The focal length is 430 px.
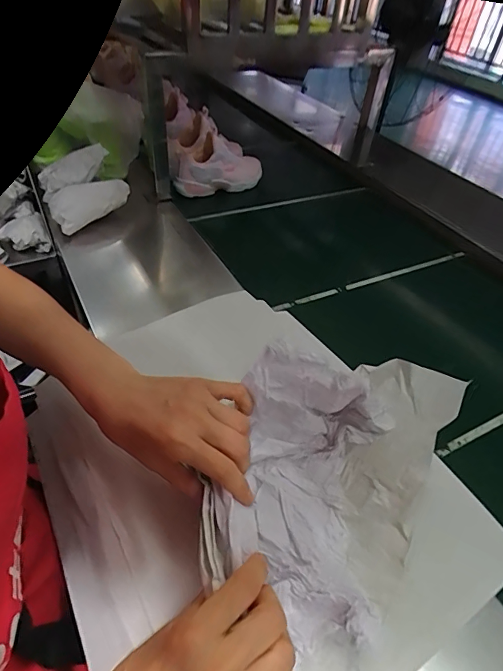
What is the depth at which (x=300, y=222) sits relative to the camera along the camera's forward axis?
4.427ft

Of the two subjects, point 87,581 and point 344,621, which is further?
point 87,581

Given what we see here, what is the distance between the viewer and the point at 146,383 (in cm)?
33.4

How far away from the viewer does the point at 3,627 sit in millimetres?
250

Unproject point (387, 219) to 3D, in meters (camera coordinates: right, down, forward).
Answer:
(0.340, -0.288, 1.063)

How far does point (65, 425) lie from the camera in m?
0.415

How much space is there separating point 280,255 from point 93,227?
2.268 feet

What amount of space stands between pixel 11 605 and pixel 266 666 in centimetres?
16.1

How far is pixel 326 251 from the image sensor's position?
4.263 feet

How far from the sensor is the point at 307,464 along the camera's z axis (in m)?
0.365

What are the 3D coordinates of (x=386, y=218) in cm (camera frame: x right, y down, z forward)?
(33.8, -29.2, 106.5)

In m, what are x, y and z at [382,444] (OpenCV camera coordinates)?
(0.114, 0.094, 0.369)

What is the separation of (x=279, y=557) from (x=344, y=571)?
4.9 centimetres

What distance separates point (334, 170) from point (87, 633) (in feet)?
3.622

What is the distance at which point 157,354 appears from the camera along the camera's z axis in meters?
0.465

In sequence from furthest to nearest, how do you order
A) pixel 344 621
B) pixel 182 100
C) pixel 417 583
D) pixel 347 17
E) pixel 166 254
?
pixel 182 100 > pixel 347 17 > pixel 166 254 > pixel 417 583 > pixel 344 621

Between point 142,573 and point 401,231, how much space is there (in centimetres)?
95.2

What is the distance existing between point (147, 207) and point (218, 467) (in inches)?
28.06

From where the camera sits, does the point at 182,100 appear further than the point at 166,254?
Yes

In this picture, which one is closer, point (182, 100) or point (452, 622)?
point (452, 622)

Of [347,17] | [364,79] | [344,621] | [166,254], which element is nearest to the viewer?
[344,621]

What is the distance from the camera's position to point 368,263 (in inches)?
47.64

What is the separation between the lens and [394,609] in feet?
0.986
